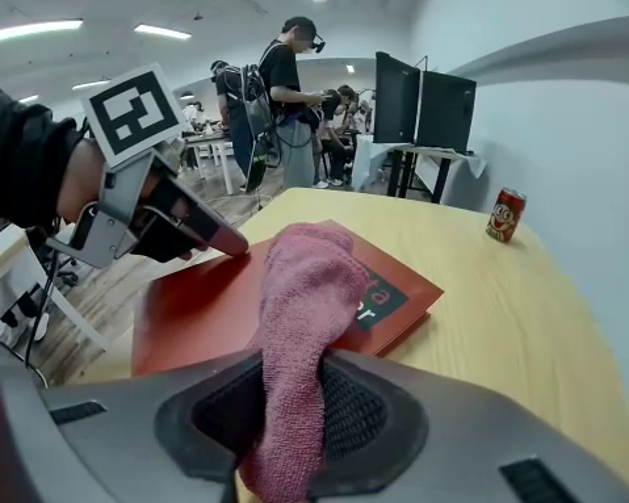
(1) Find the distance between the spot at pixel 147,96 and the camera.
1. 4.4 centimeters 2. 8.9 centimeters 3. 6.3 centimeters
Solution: 2
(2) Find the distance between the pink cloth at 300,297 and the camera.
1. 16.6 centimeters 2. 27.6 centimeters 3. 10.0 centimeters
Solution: 3
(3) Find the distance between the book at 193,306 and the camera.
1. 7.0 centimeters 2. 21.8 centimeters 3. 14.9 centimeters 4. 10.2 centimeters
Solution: 3
